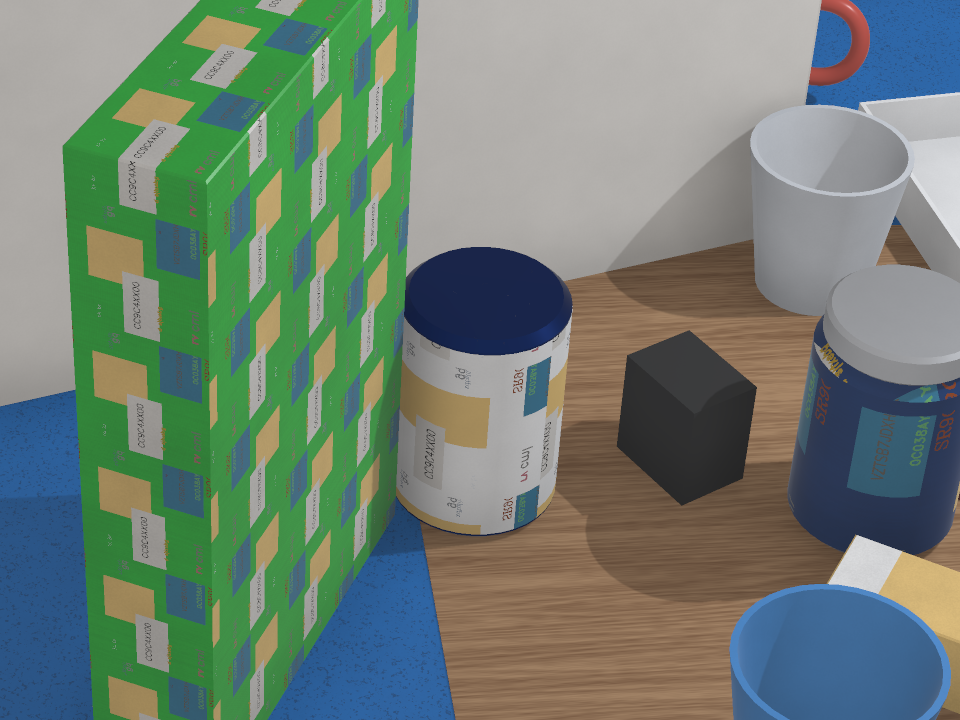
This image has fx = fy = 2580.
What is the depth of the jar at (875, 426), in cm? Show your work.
Physical size ≈ 12.0 cm
Edge pixels: (872, 540), (880, 265)
Size in the image = √((880 − 872)² + (540 − 265)²) = 275 px
Depth = focal length × physical size / size in the image = 2580 × 12.0 / 275 = 112.6 cm
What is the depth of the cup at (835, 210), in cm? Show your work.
Physical size ≈ 6.9 cm
Edge pixels: (753, 210), (896, 210)
Size in the image = 896 − 753 = 143 px
Depth = focal length × physical size / size in the image = 2580 × 6.9 / 143 = 124.5 cm
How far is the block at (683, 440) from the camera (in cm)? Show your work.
Physical size ≈ 7.5 cm
Edge pixels: (677, 500), (696, 336)
Size in the image = √((696 − 677)² + (500 − 336)²) = 165 px
Depth = focal length × physical size / size in the image = 2580 × 7.5 / 165 = 117.3 cm
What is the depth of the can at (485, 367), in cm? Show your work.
Physical size ≈ 12.7 cm
Edge pixels: (477, 535), (491, 247)
Size in the image = √((491 − 477)² + (535 − 247)²) = 288 px
Depth = focal length × physical size / size in the image = 2580 × 12.7 / 288 = 113.8 cm
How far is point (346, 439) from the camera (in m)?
1.05
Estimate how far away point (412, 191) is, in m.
1.22
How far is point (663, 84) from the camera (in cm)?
124.1
